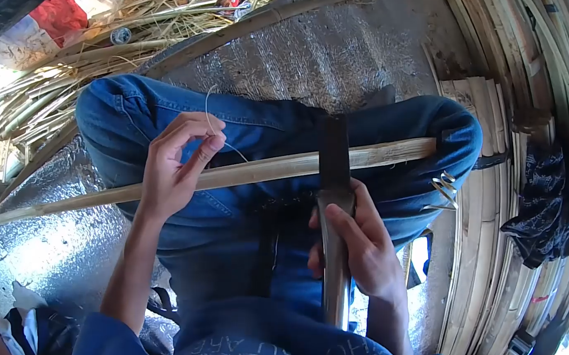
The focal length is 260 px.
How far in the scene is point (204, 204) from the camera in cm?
34.7

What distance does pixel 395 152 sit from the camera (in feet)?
0.961

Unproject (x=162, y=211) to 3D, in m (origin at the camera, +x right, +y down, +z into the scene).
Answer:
(-0.132, 0.037, 0.252)

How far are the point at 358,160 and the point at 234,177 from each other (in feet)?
0.493

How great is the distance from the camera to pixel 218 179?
0.297 m

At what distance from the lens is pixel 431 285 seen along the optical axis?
23.52 inches

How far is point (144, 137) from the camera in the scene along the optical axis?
294mm

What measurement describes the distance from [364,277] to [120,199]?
33.6 centimetres

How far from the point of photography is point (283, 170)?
0.303 m

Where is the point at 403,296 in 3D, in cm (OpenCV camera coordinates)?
(13.6, 12.4, 23.5)

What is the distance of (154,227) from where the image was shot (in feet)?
0.847

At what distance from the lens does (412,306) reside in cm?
59.4

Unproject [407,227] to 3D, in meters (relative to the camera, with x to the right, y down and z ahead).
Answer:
(0.181, 0.067, 0.333)

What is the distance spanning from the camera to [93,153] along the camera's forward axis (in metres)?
0.287

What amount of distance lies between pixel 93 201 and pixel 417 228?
49.3 cm

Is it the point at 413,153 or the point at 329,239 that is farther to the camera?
the point at 413,153

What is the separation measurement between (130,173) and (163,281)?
0.284m

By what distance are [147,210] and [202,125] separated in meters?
0.112

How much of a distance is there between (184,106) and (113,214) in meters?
0.278
